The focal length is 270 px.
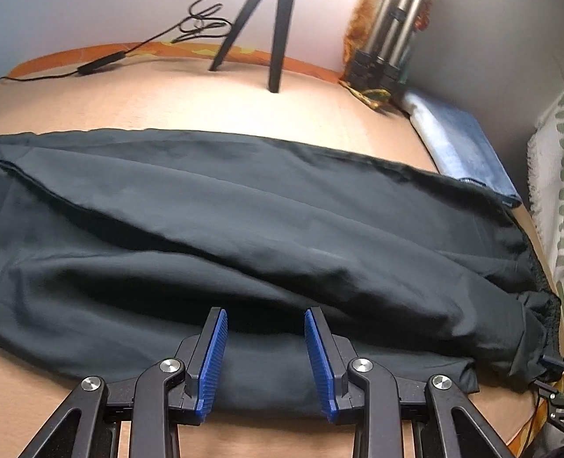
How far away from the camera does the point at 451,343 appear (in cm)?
14.1

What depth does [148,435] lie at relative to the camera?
0.04 metres

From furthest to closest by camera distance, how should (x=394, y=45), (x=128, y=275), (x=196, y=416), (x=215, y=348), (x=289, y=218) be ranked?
(x=394, y=45)
(x=289, y=218)
(x=128, y=275)
(x=215, y=348)
(x=196, y=416)

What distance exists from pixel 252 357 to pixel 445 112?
47.9 centimetres

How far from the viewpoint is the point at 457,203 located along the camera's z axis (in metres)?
0.26

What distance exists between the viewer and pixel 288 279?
0.13 meters

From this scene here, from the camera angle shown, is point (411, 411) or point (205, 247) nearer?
point (411, 411)

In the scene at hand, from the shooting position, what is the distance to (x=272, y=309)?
0.13 meters

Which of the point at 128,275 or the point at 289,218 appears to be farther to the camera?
the point at 289,218

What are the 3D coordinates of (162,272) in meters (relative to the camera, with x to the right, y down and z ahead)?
(-0.055, 0.019, 0.114)

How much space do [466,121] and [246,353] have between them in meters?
0.55

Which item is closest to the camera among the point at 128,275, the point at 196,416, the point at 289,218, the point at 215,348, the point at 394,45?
the point at 196,416

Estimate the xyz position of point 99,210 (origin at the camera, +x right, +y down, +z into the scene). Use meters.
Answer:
(-0.100, -0.012, 0.125)

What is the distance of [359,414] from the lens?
0.06 m

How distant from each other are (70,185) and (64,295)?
72 mm

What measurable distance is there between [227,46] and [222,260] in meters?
0.29

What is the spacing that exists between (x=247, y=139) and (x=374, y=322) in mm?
165

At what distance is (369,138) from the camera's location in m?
0.34

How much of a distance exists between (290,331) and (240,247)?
0.05 meters

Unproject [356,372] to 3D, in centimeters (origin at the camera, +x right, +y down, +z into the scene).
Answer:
(2.3, 4.2, 7.1)

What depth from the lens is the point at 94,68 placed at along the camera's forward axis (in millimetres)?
230

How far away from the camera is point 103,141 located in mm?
171

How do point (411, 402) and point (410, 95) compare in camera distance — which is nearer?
point (411, 402)
